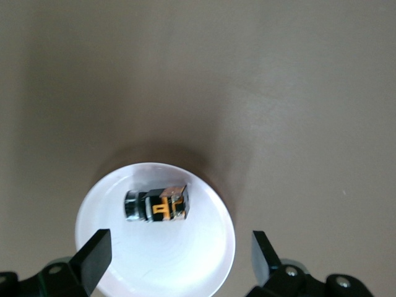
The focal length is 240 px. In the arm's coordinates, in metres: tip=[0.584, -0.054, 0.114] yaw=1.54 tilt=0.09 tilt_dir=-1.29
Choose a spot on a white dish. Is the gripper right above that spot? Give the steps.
White dish: at (204, 260)
Going straight down, the gripper lands at: (197, 187)
Gap right in the image ≈ 0.007 m
Gap up in the image ≈ -0.091 m
Image right, in the arm's axes = (cos(yaw), sin(yaw)) = (cos(1.54), sin(1.54)) = (0.031, 1.000)
Image up, in the arm's axes = (-sin(yaw), cos(yaw)) = (-1.000, 0.031)
Move = gap right × image right + gap up × image up = 0.007 × (0.031, 1.000) + (-0.091) × (-1.000, 0.031) = (0.091, 0.004) m
Target = tip + move = (0.584, -0.054) + (0.091, 0.004) = (0.675, -0.050) m
Length of the move = √(0.091² + 0.004²) = 0.091 m
Lined up (within 0.02 m)? 0.091 ≥ 0.02, so no
